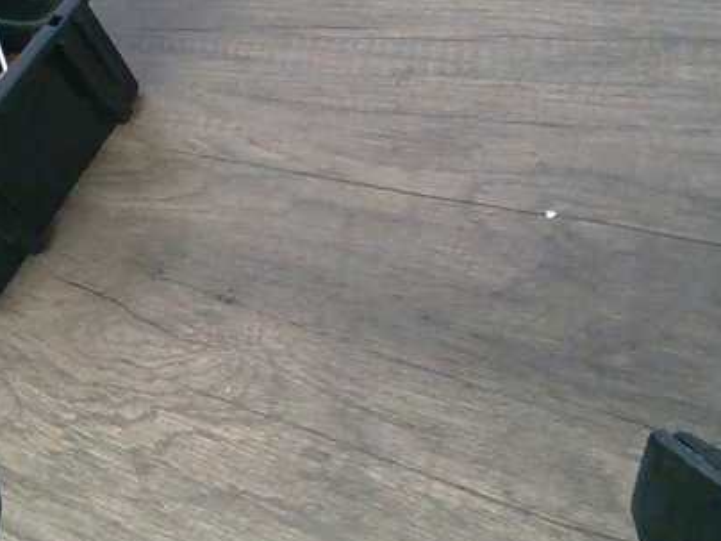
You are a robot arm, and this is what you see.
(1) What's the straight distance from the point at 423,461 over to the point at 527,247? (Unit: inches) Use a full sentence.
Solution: In the real scene, the point at 423,461 and the point at 527,247 are separated by 4.0 in, point to point.
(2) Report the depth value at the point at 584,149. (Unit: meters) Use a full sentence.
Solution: Relative to the camera, the point at 584,149 sits at a depth of 0.324 m.
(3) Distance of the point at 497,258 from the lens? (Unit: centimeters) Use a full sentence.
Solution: The distance from the camera to the point at 497,258 is 30.6 cm.
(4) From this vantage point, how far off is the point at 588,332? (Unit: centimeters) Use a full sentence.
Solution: The depth of the point at 588,332 is 28.4 cm.
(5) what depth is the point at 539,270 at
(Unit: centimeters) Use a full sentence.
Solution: From where the picture was taken, the point at 539,270 is about 30.0 cm away.
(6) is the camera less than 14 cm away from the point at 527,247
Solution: No.
